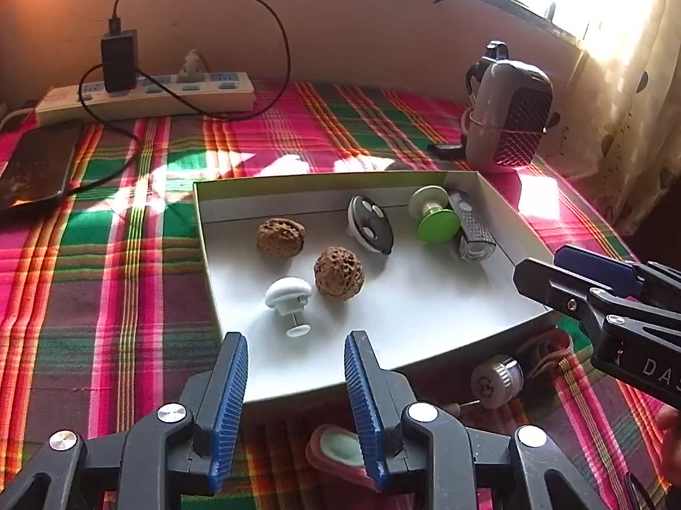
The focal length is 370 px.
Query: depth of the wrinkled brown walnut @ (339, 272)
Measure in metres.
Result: 0.198 metres
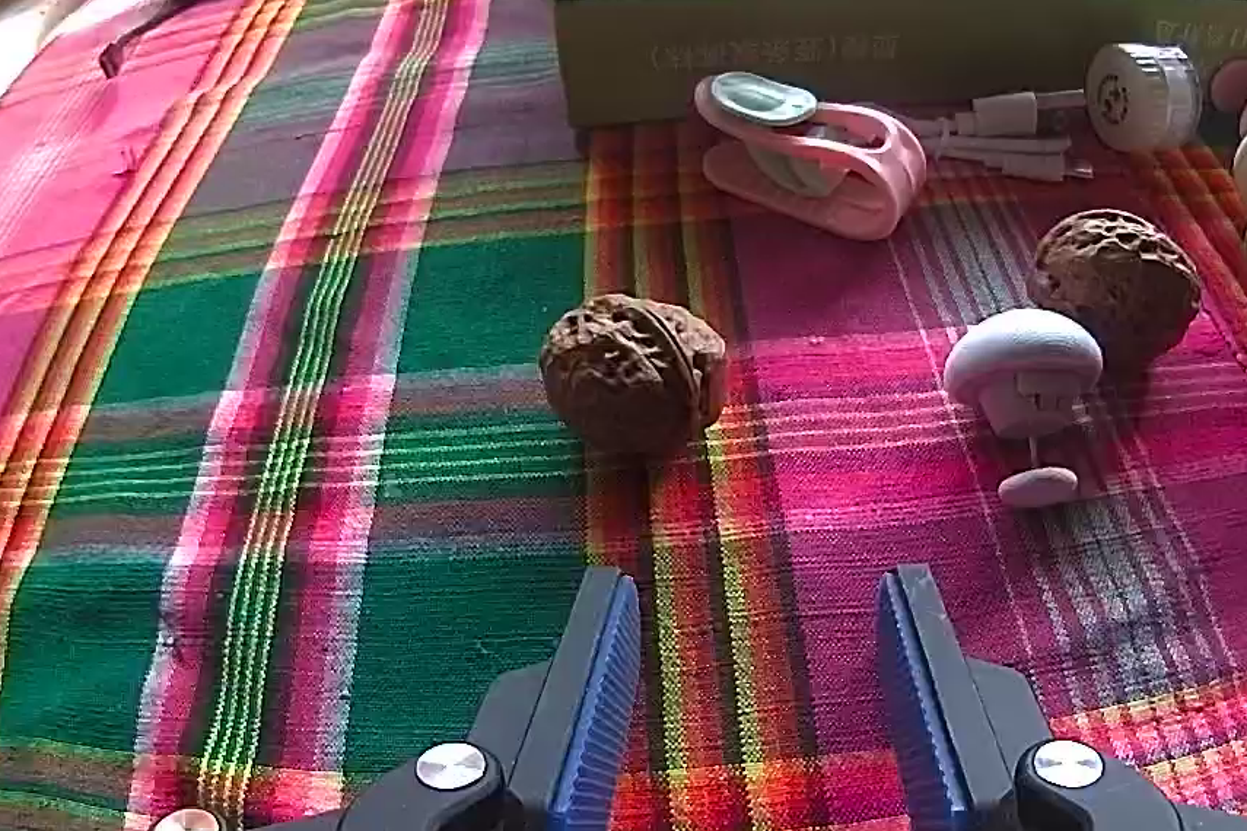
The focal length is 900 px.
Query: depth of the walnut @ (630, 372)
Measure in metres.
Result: 0.131 metres
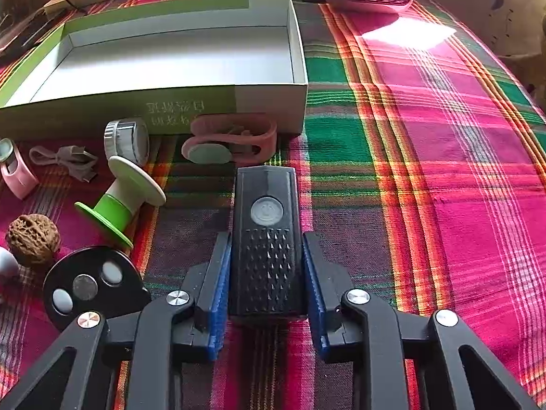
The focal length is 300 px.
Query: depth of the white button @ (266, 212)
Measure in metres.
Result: 0.114 metres
